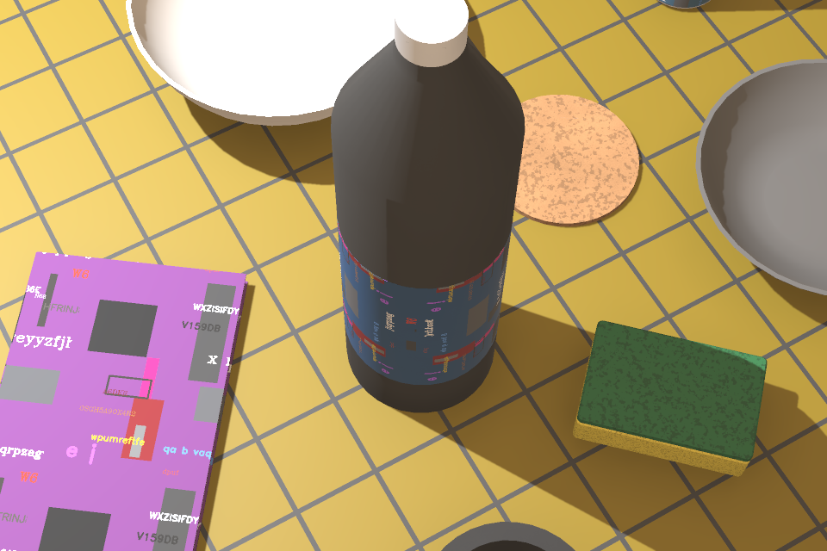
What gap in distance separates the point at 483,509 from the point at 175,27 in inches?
14.71

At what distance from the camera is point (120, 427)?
0.82m

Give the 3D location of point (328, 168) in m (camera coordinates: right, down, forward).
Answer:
(-0.054, -0.068, 0.917)

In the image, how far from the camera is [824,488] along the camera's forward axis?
819mm

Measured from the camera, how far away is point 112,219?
898mm

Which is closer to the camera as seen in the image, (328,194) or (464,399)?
(464,399)

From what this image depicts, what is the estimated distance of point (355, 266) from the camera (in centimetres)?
71.7

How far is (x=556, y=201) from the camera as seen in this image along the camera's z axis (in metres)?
0.90

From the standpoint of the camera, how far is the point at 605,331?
0.83 m

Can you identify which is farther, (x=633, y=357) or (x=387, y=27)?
(x=387, y=27)

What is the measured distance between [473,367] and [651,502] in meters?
0.13

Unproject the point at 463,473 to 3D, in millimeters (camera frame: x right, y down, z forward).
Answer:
(28, 113, 821)

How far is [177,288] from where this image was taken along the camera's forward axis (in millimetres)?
863

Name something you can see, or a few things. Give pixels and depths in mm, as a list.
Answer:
- sponge (671, 398): 812 mm
- coaster (574, 161): 917 mm

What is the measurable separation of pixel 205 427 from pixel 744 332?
324 mm

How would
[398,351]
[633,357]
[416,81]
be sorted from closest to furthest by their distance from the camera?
[416,81] → [398,351] → [633,357]

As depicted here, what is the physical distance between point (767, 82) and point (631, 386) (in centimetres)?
23.2

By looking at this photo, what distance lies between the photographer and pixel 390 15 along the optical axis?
37.19 inches
